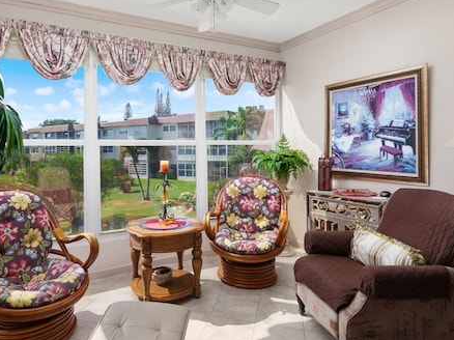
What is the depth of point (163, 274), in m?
2.914
